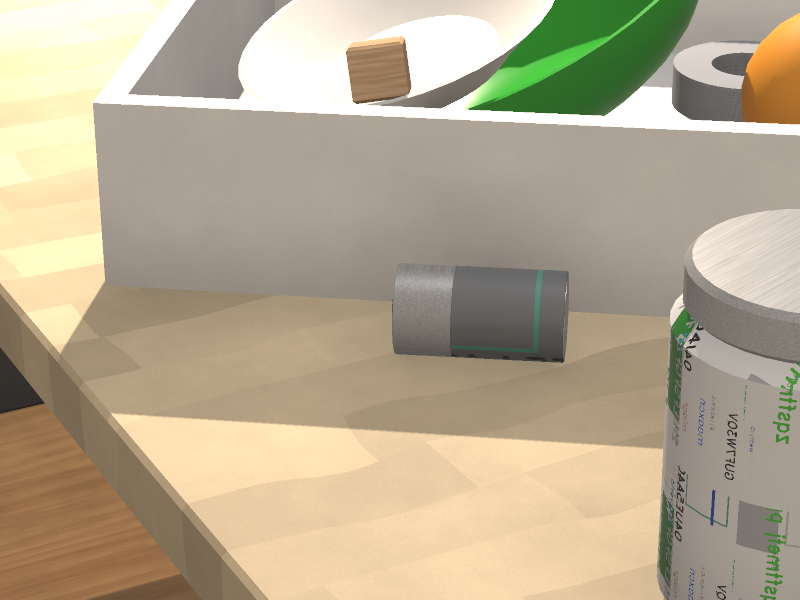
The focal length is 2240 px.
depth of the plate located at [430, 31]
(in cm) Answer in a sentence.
From where the picture was taken, the plate located at [430, 31] is about 98.2cm away.

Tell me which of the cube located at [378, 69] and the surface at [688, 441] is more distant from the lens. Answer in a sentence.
Between the cube located at [378, 69] and the surface at [688, 441], the greater distance from the camera belongs to the cube located at [378, 69].

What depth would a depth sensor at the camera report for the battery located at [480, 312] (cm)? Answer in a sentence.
The battery located at [480, 312] appears at a camera distance of 78.7cm.

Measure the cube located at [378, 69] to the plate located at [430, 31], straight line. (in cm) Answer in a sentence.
The distance separating the cube located at [378, 69] and the plate located at [430, 31] is roughly 9.1cm.

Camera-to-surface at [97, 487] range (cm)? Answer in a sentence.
Relative to the camera, the surface at [97, 487] sits at a depth of 203.4cm.

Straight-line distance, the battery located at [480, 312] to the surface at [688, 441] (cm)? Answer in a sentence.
Going straight from the battery located at [480, 312] to the surface at [688, 441] covers 17.6cm.

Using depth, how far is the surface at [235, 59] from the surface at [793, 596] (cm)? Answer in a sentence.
A string stretched from the surface at [235, 59] to the surface at [793, 596] would measure 49.0cm.

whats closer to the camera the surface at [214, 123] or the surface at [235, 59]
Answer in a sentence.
Of the surface at [214, 123] and the surface at [235, 59], the one in front from the camera's view is the surface at [214, 123].

